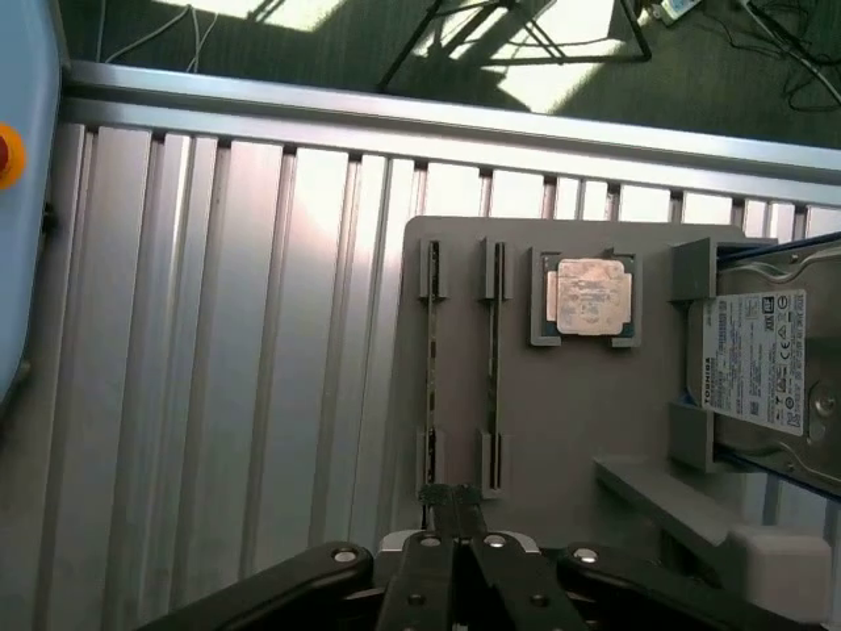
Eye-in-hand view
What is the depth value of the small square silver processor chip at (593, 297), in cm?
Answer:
Approx. 29.7 cm
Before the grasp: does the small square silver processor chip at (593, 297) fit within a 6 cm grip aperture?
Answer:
Yes
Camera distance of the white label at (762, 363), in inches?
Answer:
Approx. 9.4 in
